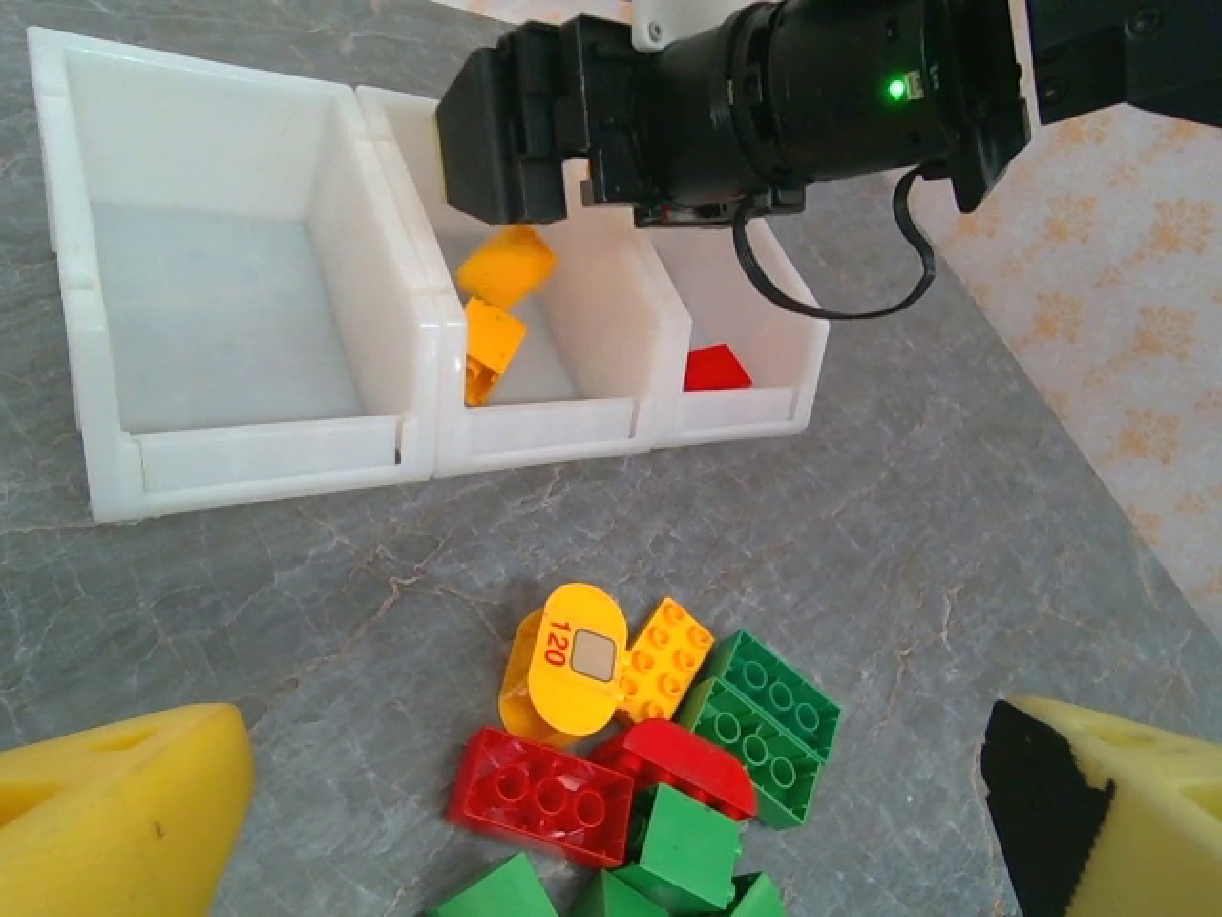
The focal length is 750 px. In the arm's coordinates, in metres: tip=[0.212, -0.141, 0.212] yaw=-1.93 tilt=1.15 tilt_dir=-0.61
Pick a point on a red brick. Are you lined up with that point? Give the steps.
Red brick: at (545, 791)
Spot straight below the gripper: (303, 902)
Gap right in the image ≈ 0.075 m
Gap up in the image ≈ 0.038 m
Image right, in the arm's axes = (cos(yaw), sin(yaw)) = (cos(-1.93), sin(-1.93)) = (-0.352, -0.936)
Image up, in the arm's axes = (-sin(yaw), cos(yaw)) = (0.936, -0.352)
Move = gap right × image right + gap up × image up = 0.075 × (-0.352, -0.936) + 0.038 × (0.936, -0.352) = (0.009, -0.084) m
Goal = tip + move = (0.212, -0.141) + (0.009, -0.084) = (0.221, -0.225) m
Distance to move = √(0.009² + (-0.084)²) = 0.084 m
Lined up (within 0.02 m)? 0.084 ≥ 0.02, so no
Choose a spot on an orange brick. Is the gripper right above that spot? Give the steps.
Orange brick: at (669, 660)
Spot straight below the gripper: (303, 902)
Gap right in the image ≈ 0.136 m
Gap up in the image ≈ 0.104 m
Image right, in the arm's axes = (cos(yaw), sin(yaw)) = (cos(-1.93), sin(-1.93)) = (-0.352, -0.936)
Image up, in the arm's axes = (-sin(yaw), cos(yaw)) = (0.936, -0.352)
Move = gap right × image right + gap up × image up = 0.136 × (-0.352, -0.936) + 0.104 × (0.936, -0.352) = (0.049, -0.164) m
Goal = tip + move = (0.212, -0.141) + (0.049, -0.164) = (0.261, -0.305) m
Distance to move = √(0.049² + (-0.164)²) = 0.171 m
Lined up (within 0.02 m)? 0.171 ≥ 0.02, so no
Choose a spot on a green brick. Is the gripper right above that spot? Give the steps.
Green brick: at (774, 726)
Spot straight below the gripper: (303, 902)
Gap right in the image ≈ 0.182 m
Gap up in the image ≈ 0.076 m
Image right, in the arm's axes = (cos(yaw), sin(yaw)) = (cos(-1.93), sin(-1.93)) = (-0.352, -0.936)
Image up, in the arm's axes = (-sin(yaw), cos(yaw)) = (0.936, -0.352)
Move = gap right × image right + gap up × image up = 0.182 × (-0.352, -0.936) + 0.076 × (0.936, -0.352) = (0.007, -0.197) m
Goal = tip + move = (0.212, -0.141) + (0.007, -0.197) = (0.219, -0.338) m
Distance to move = √(0.007² + (-0.197)²) = 0.197 m
Lined up (within 0.02 m)? 0.197 ≥ 0.02, so no
